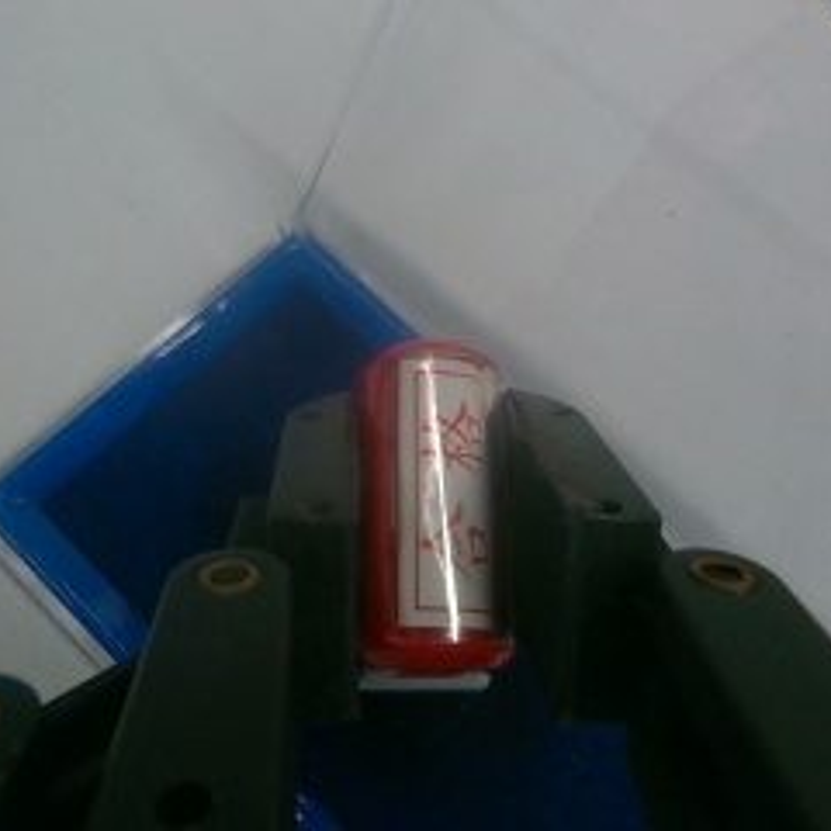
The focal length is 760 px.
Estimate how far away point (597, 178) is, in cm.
19.0
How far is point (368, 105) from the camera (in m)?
0.19
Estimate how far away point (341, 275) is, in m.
0.15
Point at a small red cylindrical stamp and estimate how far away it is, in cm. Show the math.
Position in the image: (427, 392)
Edge pixels: (427, 340), (436, 673)
Span in pixels = √((436 - 427)² + (673 - 340)²) = 333 px
Actual span ≈ 4.1 cm
Distance from the camera = focal length · actual span / span in pixels = 760 · 4.1 / 333 = 9.4 cm
